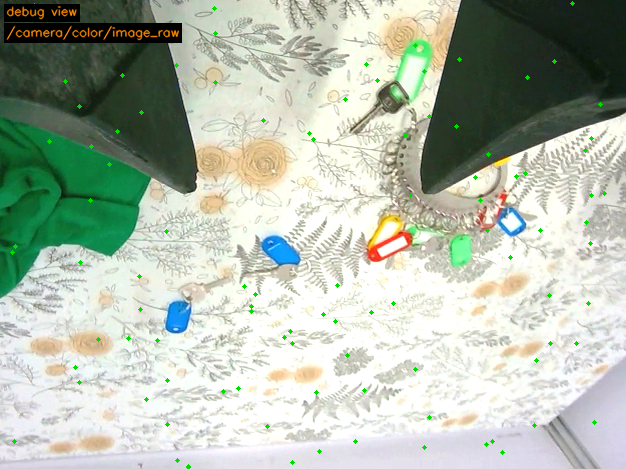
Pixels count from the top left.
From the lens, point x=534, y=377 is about 67.2 cm away.
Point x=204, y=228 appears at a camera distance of 34.4 cm.
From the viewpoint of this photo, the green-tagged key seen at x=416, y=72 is 30.1 cm away.
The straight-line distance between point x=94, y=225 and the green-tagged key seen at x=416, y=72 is 27.5 cm.
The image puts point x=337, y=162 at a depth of 33.4 cm.
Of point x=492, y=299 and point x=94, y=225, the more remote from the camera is point x=492, y=299.
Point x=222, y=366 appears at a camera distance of 46.6 cm.
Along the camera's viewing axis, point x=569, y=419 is 82.6 cm out.
